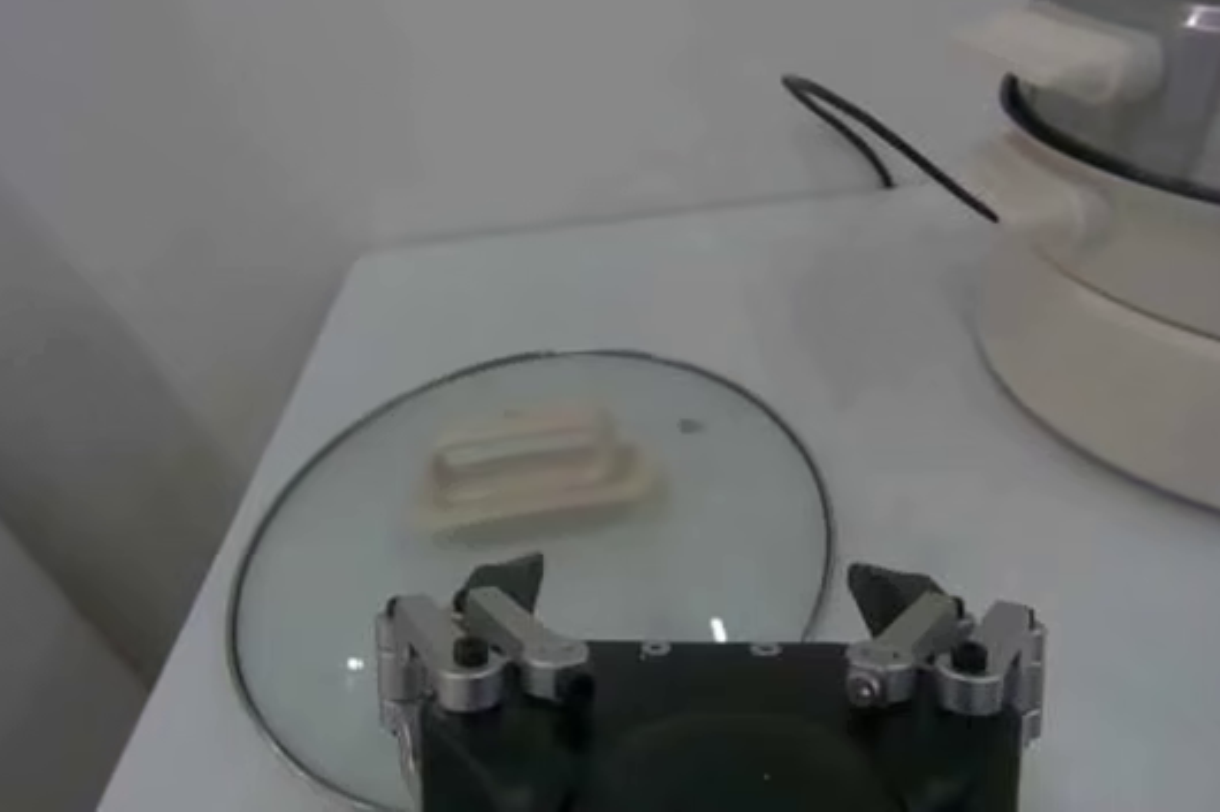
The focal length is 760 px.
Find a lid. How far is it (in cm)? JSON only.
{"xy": [611, 461], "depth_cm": 34.6}
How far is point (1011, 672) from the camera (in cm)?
15.3
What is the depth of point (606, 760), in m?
0.13
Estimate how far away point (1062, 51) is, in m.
0.29
